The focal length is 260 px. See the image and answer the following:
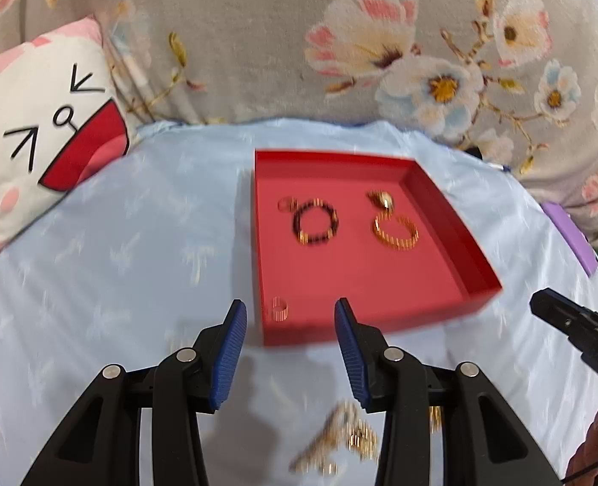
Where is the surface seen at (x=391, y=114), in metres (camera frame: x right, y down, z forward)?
(0.179, -0.245, 0.438)

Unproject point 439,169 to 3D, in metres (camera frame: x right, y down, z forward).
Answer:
(0.246, -0.127, 0.398)

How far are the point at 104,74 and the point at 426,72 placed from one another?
56.8 cm

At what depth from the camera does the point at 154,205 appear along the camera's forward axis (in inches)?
11.53

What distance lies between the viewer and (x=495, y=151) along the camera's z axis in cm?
46.4

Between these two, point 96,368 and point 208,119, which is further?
point 208,119

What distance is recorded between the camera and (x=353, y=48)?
331 millimetres

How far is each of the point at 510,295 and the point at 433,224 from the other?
0.153 meters

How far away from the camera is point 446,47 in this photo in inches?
11.68

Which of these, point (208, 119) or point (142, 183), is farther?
point (208, 119)

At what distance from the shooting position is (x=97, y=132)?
292 mm

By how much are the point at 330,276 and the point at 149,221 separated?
220 mm

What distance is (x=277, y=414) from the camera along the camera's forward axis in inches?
6.44

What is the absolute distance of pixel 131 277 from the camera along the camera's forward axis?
0.223m

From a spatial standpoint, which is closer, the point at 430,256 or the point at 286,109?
the point at 430,256

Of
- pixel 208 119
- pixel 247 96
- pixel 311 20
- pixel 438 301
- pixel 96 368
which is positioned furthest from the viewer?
pixel 208 119

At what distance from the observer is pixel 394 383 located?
6.6cm

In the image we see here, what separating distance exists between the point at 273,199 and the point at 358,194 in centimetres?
12.0

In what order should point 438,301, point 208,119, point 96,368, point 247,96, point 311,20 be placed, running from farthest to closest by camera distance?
point 208,119 → point 247,96 → point 311,20 → point 438,301 → point 96,368

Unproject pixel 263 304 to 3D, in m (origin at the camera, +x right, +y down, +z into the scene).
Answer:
(-0.024, 0.042, 0.175)

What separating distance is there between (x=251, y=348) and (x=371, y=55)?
0.448 meters

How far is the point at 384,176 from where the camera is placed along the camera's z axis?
378 mm

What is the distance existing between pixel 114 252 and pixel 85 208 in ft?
0.382
